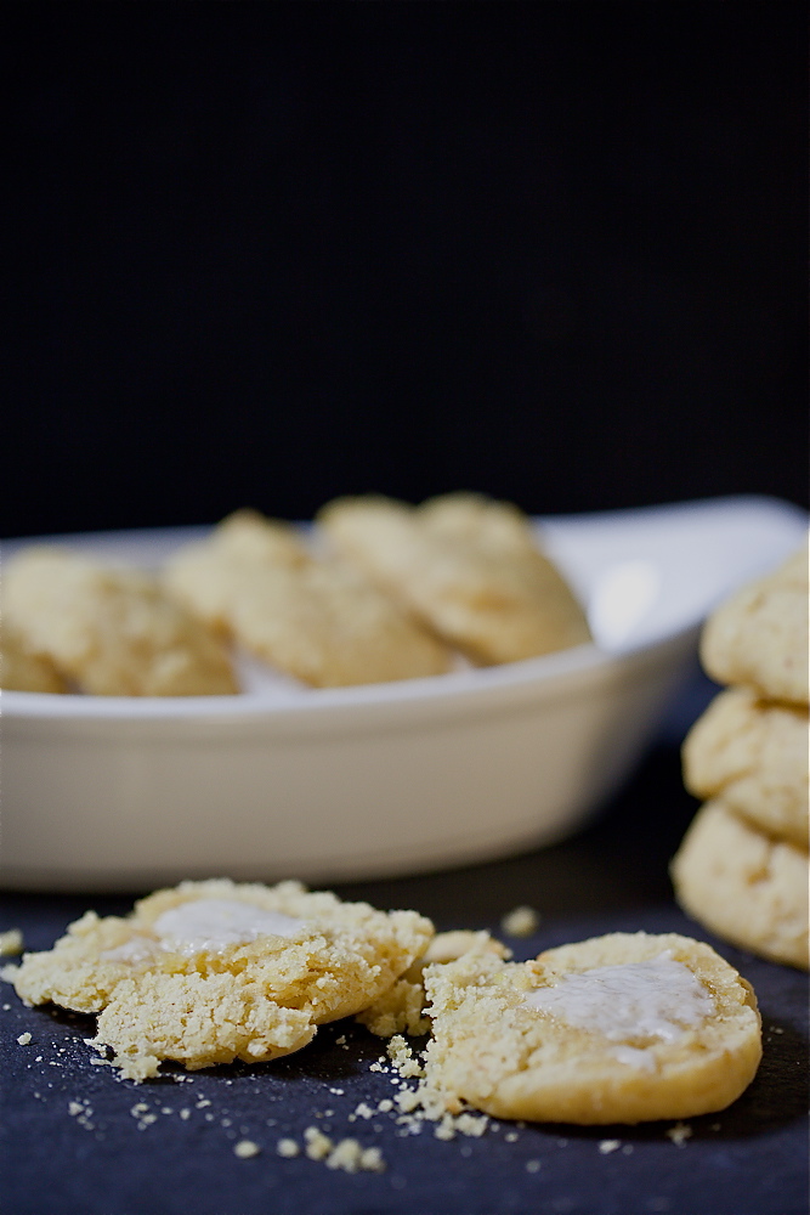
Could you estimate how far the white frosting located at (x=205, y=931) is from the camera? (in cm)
35.0 cm
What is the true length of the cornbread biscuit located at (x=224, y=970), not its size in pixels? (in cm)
6.6 cm
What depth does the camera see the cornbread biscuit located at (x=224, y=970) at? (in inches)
13.4 in
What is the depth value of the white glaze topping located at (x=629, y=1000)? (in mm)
327 mm
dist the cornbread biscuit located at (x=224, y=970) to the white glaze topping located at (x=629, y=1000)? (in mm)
65 mm
